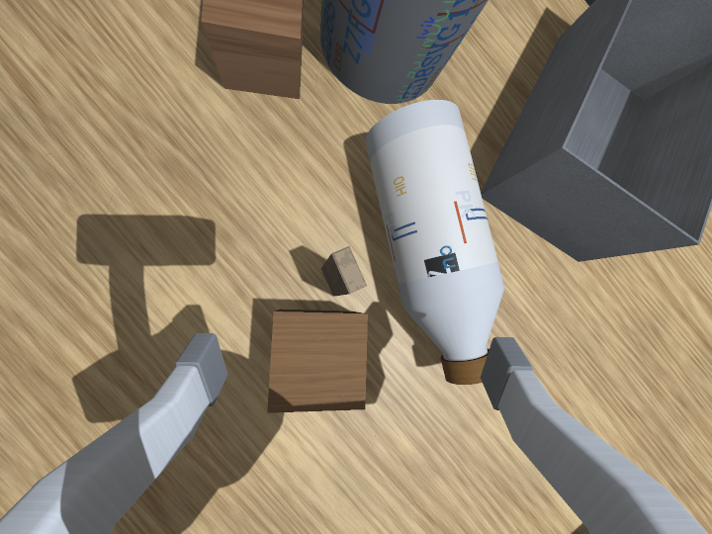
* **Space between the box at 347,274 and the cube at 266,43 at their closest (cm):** 12.0 centimetres
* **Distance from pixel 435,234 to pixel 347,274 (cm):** 5.5 centimetres
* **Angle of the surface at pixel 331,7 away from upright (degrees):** 1 degree
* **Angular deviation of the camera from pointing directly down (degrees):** 13 degrees
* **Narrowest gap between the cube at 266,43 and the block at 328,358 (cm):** 14.9 centimetres
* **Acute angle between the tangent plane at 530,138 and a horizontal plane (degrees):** 90 degrees
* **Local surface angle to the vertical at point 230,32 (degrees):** 1 degree
